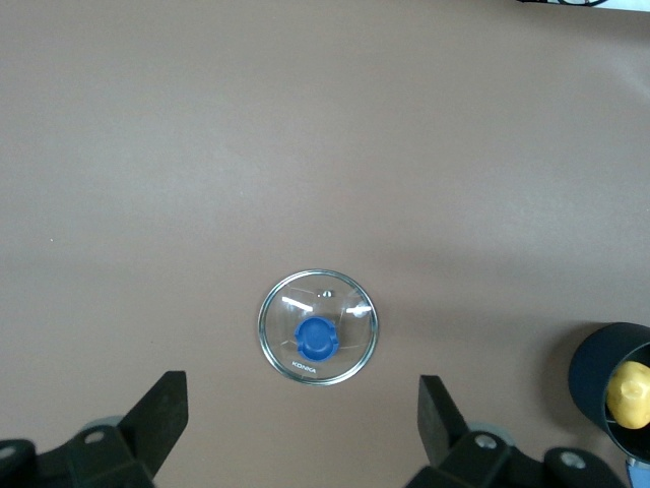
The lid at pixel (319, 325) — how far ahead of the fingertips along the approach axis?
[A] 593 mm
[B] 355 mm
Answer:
[B]
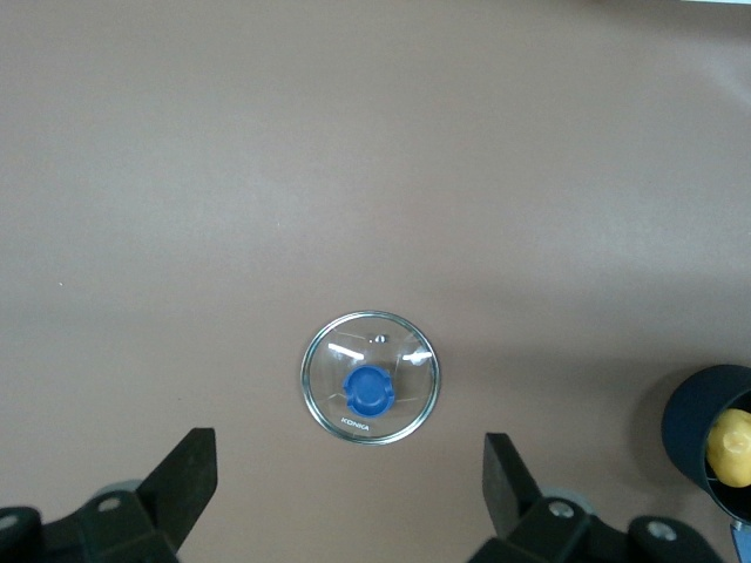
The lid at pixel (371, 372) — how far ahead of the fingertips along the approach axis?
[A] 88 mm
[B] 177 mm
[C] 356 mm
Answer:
[C]
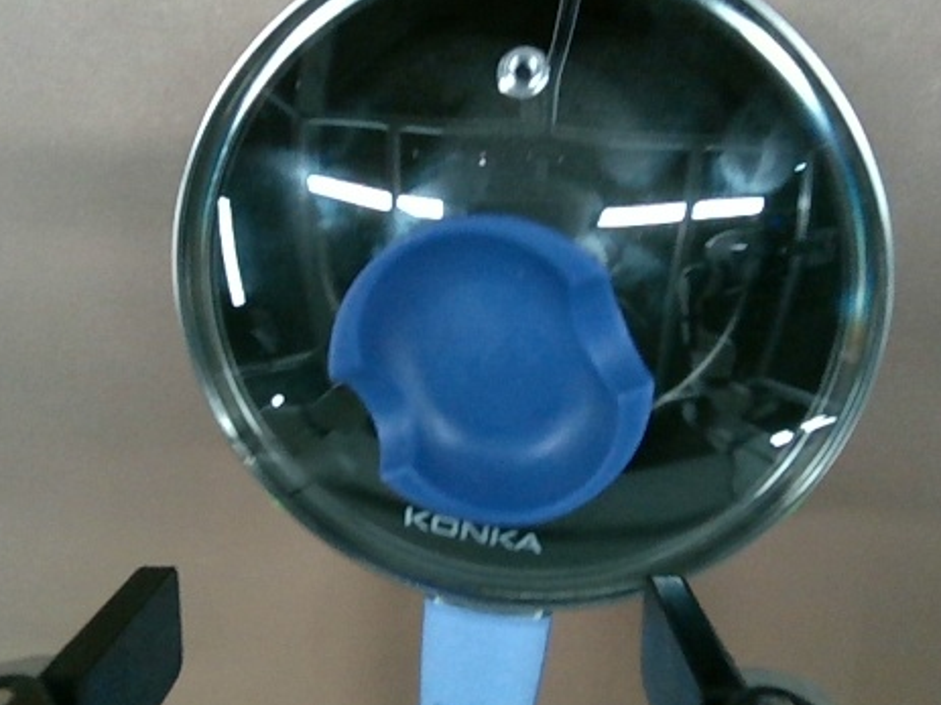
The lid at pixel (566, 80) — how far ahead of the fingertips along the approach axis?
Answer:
10 mm
